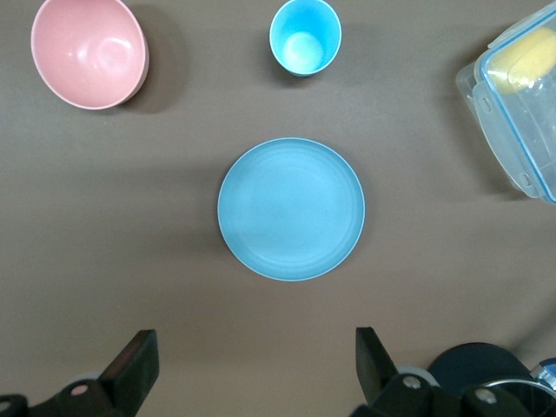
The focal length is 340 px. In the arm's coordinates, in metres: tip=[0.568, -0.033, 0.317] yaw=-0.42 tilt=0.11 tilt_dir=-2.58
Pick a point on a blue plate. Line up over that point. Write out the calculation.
Blue plate: pixel (291, 208)
Spot straight below the gripper: (283, 205)
Offset right in the image: about 0.012 m
Offset up in the image: about -0.005 m
Image right, in the arm's axes = (cos(yaw), sin(yaw)) = (cos(-0.42), sin(-0.42)) = (0.913, -0.408)
Image up, in the arm's axes = (-sin(yaw), cos(yaw)) = (0.408, 0.913)
Move = offset right * image right + offset up * image up = 0.012 * (0.913, -0.408) + (-0.005) * (0.408, 0.913) = (0.009, -0.009) m
Goal = tip + move = (0.568, -0.033) + (0.009, -0.009) = (0.577, -0.042) m
Length of the move = sqrt(0.009^2 + (-0.009)^2) = 0.013 m
Lined up already (within 0.02 m)? 0.013 < 0.02, so yes
